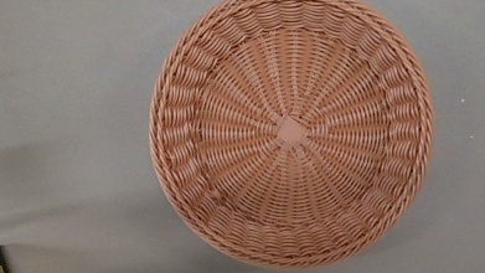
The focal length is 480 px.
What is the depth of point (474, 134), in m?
0.544
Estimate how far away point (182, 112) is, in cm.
52.2
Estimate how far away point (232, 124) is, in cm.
54.0
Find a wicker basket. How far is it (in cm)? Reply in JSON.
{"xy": [292, 117], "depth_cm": 53.3}
